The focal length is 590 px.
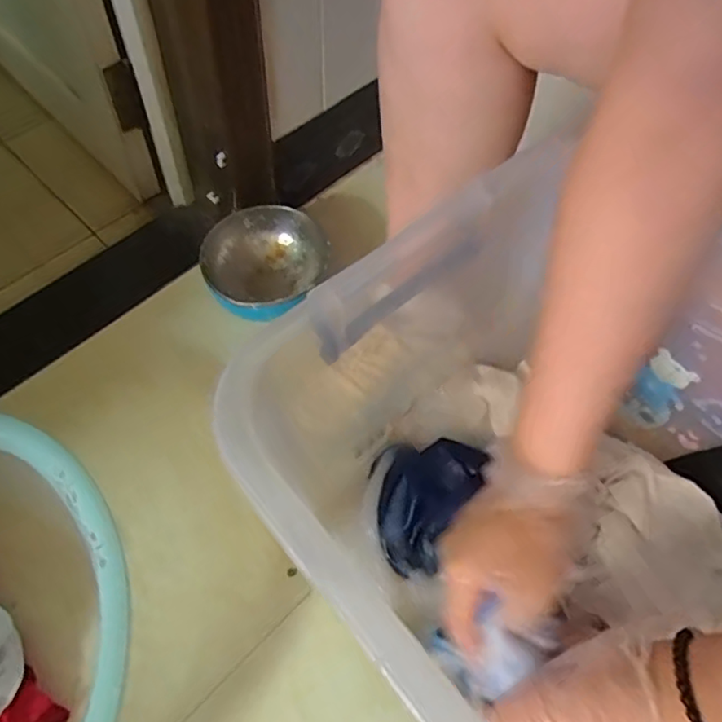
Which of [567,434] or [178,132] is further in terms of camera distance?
[178,132]

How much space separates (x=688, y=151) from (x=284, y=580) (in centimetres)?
45.9

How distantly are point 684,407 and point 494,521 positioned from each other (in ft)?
0.71

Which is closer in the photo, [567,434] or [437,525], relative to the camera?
[567,434]

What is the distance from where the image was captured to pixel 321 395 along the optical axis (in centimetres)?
57.7

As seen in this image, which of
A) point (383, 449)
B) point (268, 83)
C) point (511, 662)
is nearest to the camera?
point (511, 662)

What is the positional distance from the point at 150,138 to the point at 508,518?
65.2 centimetres

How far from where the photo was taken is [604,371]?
351 millimetres

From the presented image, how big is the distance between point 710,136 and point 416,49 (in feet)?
0.61

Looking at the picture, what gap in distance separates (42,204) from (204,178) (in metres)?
0.32

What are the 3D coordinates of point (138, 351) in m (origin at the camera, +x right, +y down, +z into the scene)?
(-0.260, -0.012, 0.666)

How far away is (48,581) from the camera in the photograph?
539 millimetres

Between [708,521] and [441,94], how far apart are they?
0.37 m

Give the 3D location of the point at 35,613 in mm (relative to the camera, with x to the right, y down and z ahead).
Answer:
(-291, 222, 524)

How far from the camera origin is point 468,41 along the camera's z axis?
0.36 m

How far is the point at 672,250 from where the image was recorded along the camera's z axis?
327mm

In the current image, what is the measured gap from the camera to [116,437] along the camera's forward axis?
2.023 feet

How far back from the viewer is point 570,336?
34.8 centimetres

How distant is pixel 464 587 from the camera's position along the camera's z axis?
0.37 meters

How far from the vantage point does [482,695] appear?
0.39 meters

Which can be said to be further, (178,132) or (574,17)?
(178,132)

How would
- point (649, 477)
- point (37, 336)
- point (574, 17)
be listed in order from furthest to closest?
point (37, 336)
point (649, 477)
point (574, 17)

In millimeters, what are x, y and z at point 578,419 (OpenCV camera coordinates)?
(121, 31, 355)
